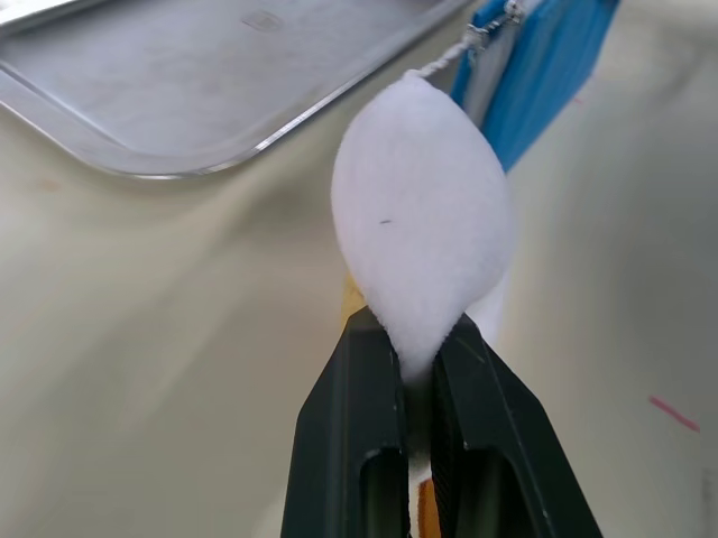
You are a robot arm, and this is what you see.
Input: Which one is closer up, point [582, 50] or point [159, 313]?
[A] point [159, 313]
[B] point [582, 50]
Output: A
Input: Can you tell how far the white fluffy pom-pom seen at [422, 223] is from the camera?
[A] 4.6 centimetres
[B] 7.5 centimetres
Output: B
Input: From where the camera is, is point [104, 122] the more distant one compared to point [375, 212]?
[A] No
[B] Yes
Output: B
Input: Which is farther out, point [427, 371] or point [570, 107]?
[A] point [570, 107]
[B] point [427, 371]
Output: A
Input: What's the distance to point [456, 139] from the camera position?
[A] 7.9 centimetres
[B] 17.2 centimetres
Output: A
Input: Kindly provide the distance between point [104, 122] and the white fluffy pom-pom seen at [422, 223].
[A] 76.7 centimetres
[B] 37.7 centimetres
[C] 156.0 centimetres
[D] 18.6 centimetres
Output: D
